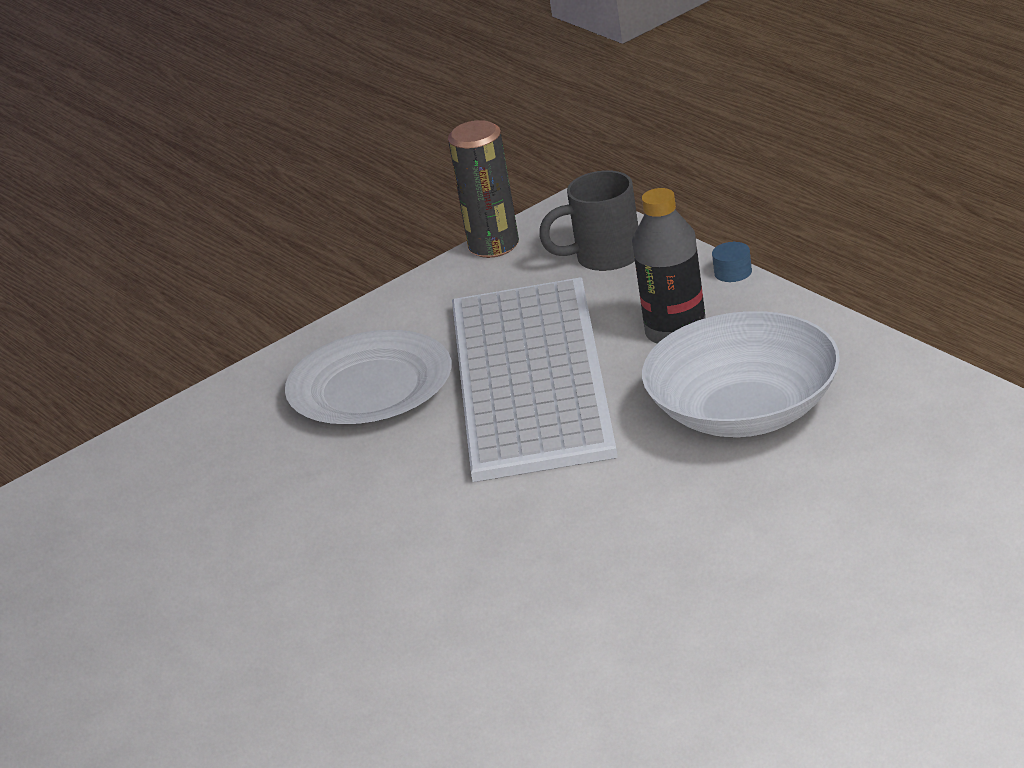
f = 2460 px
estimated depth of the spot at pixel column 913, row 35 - 15.4 ft
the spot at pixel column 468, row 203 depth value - 8.1 ft
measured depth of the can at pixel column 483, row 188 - 8.0 ft
